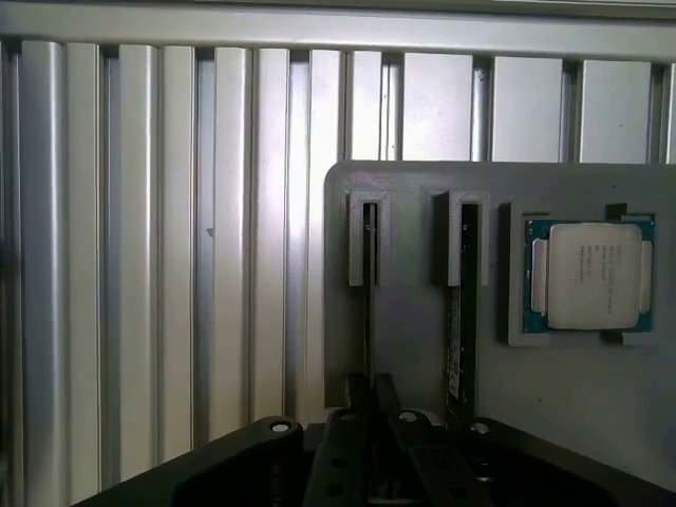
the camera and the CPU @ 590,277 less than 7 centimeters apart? No.
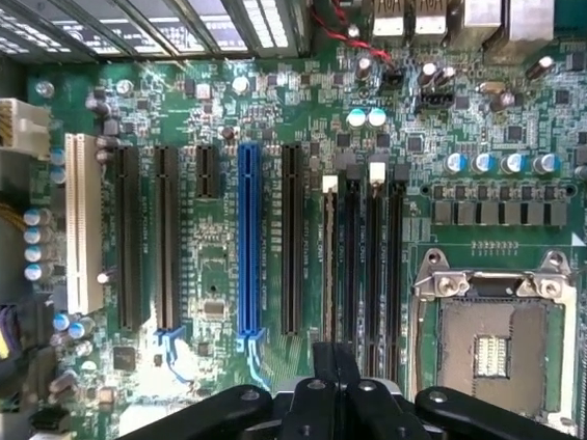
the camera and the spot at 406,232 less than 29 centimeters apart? Yes.
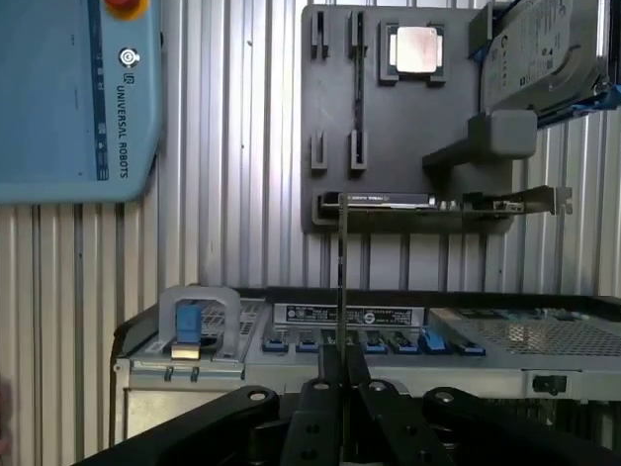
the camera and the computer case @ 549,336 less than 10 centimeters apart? No.
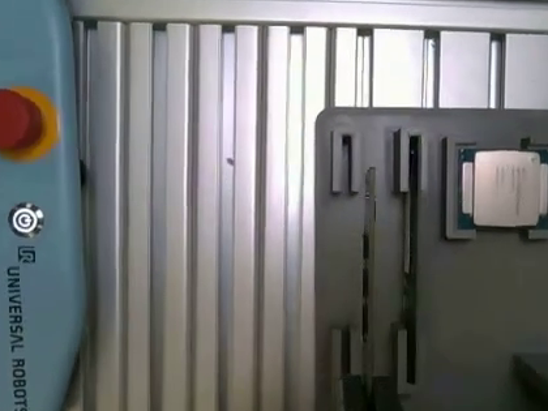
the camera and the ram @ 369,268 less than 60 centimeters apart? Yes.
